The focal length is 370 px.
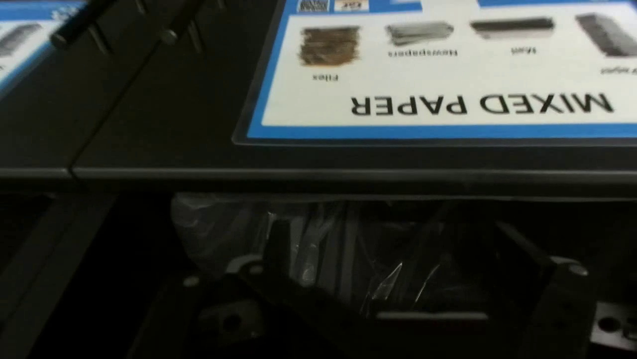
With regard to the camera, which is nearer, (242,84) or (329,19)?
(242,84)

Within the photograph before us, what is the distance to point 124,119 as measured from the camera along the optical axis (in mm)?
229

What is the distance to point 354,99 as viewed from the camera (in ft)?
0.747

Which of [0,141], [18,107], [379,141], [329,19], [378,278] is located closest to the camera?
[379,141]

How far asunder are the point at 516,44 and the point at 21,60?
0.372 m

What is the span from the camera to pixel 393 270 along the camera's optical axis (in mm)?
554

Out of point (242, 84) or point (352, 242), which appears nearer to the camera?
point (242, 84)

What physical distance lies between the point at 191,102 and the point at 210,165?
2.40 inches

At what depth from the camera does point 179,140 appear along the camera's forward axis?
0.213 metres

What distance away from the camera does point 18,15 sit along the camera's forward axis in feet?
1.131

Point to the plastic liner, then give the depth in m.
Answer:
(318, 235), 0.583 m

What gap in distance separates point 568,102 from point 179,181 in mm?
227

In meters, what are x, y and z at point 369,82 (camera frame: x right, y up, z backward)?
(0.032, 0.065, -0.239)

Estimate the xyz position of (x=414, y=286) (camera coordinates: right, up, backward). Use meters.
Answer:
(0.139, -0.153, -0.533)

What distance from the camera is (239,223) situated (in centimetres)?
34.4

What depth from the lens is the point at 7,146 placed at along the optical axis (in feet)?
0.717

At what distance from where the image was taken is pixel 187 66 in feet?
0.869

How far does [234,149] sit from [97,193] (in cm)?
8.9
